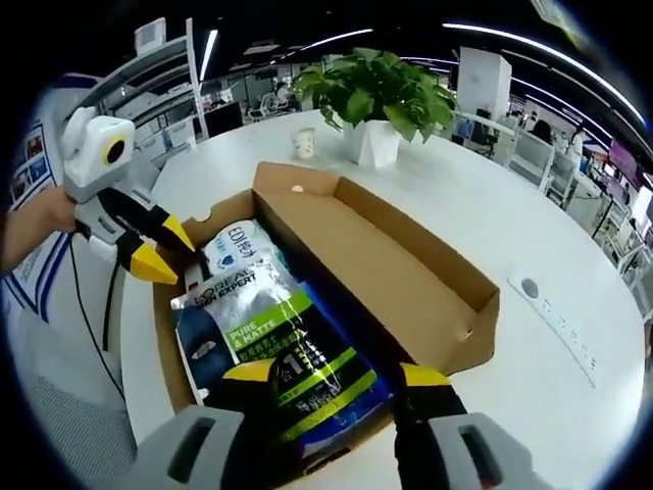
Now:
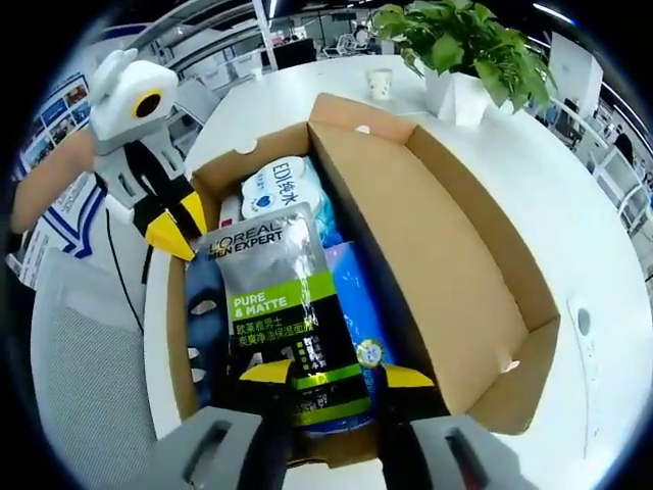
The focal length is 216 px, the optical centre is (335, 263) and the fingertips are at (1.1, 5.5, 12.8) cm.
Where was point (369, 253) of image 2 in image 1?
[325, 285]
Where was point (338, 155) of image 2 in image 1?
[282, 212]
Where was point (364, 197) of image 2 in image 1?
[312, 240]
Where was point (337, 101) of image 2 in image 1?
[274, 167]
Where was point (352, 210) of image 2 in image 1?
[303, 255]
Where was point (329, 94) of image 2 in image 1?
[266, 162]
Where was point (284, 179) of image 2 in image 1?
[240, 240]
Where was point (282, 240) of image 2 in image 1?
[257, 279]
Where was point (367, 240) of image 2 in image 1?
[321, 275]
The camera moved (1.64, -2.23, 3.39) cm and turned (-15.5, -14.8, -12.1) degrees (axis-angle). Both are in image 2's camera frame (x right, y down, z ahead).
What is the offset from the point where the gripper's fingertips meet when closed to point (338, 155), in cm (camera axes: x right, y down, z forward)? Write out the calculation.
In image 1: (282, 212)
Lens distortion: small
Without the rotation = (282, 212) rotated by (15.5, 14.8, 12.1) degrees = (355, 141)
Parallax in x = 355 - 338 = 17 px
Pixels from centre = 355 - 335 = 20 px
Depth = (focal length * move right - pixels from centre * move ahead) / parallax = (216 * 1.64 - 20 * 3.39) / 17 = (354.24 - 67.8) / 17 = 286.44 / 17 = 16.8 cm
Right of the camera ≈ 0.2 cm
Down from the camera ≈ -9.2 cm
From the fingertips = (right, down, depth) - fingertips = (0.2, -9.2, 16.8) - (1.1, 5.5, 12.8) = (-0.9, -14.7, 4.0) cm
Would the fingertips close on that exact spot? no
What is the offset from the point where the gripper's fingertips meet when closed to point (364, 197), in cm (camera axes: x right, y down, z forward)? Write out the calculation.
In image 1: (312, 240)
Lens distortion: too large to triangulate
Depth by eye ≈ 14.4 cm
Right of the camera ≈ 2.0 cm
Down from the camera ≈ -4.6 cm
From the fingertips = (right, down, depth) - fingertips = (2.0, -4.6, 14.4) - (1.1, 5.5, 12.8) = (0.9, -10.1, 1.6) cm
Would the fingertips close on that exact spot? no
